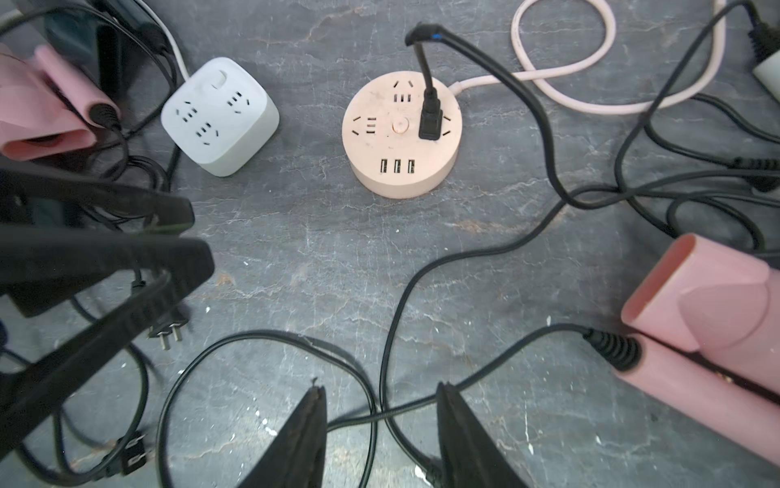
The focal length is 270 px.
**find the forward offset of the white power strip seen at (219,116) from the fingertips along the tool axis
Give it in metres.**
The forward offset of the white power strip seen at (219,116) from the gripper's fingertips along the tool axis is 0.230 metres.

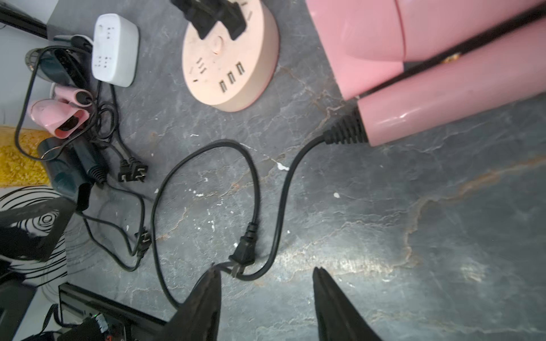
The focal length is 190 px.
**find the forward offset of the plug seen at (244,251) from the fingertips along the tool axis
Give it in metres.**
The forward offset of the plug seen at (244,251) from the gripper's fingertips along the tool axis is 0.075 metres.

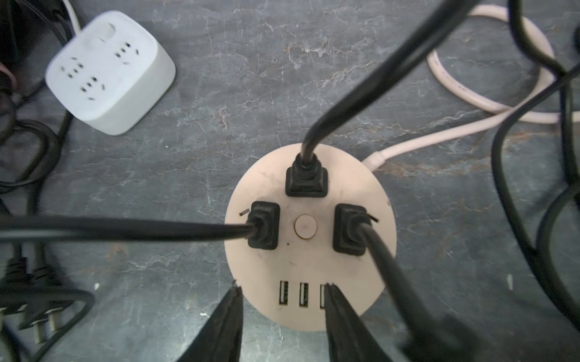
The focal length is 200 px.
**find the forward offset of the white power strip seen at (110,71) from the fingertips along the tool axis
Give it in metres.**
The forward offset of the white power strip seen at (110,71) from the gripper's fingertips along the tool axis is 0.140 metres.

